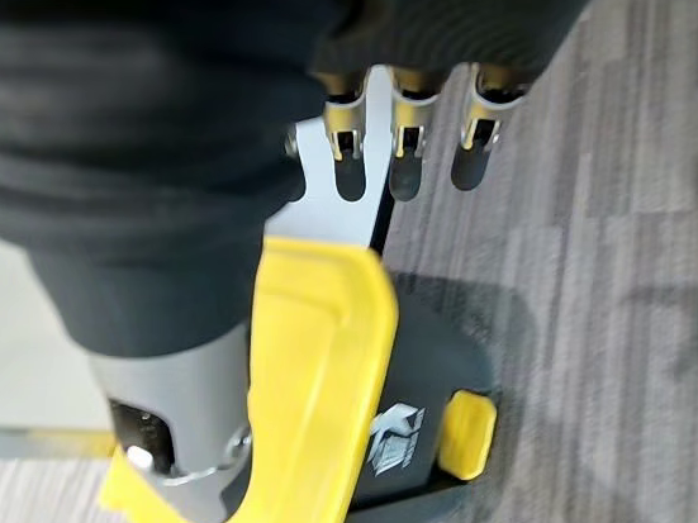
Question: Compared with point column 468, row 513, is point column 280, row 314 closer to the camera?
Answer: Yes.

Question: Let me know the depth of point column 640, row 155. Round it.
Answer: The depth is 63 cm.

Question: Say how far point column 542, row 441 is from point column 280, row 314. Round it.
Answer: Somewhere around 44 cm.

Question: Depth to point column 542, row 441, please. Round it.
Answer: Its depth is about 56 cm.

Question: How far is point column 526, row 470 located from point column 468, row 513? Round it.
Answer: Approximately 11 cm.

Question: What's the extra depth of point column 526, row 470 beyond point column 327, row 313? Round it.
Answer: 24 cm.

